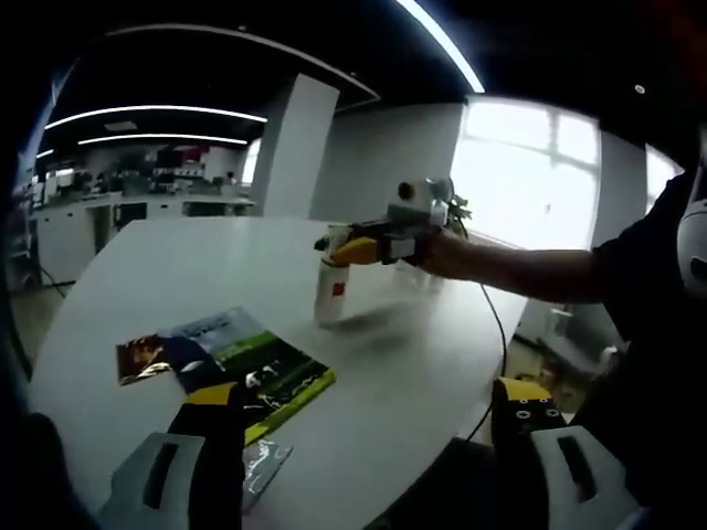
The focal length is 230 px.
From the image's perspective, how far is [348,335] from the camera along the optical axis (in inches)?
11.13

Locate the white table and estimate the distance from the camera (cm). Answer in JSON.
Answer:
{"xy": [442, 364], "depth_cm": 25.7}

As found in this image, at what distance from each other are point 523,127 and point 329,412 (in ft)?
9.717

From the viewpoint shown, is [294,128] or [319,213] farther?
[319,213]

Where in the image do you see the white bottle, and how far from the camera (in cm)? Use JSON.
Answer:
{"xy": [330, 289], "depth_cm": 27.3}

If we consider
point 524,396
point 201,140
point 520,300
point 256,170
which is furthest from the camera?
point 201,140

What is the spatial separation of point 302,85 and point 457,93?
2027 millimetres

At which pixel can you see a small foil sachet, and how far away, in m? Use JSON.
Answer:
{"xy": [263, 466], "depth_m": 0.103}

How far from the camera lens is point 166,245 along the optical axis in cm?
42.5

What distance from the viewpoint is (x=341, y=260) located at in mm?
248

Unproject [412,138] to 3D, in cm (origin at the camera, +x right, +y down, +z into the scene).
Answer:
(64.9, -184.2, 264.3)

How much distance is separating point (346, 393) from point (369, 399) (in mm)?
21

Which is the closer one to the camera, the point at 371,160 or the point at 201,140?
the point at 371,160

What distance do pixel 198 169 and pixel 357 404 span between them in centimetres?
592.1

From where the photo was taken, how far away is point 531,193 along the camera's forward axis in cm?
183.9

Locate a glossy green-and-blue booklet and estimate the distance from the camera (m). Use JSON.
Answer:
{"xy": [238, 370], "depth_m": 0.176}

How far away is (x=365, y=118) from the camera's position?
3067mm

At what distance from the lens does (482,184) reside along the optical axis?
7.223 ft

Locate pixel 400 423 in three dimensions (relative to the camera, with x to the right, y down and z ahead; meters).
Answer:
(0.031, 0.120, 0.166)

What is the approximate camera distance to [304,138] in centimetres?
265.8

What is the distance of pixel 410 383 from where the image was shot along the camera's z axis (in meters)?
0.217
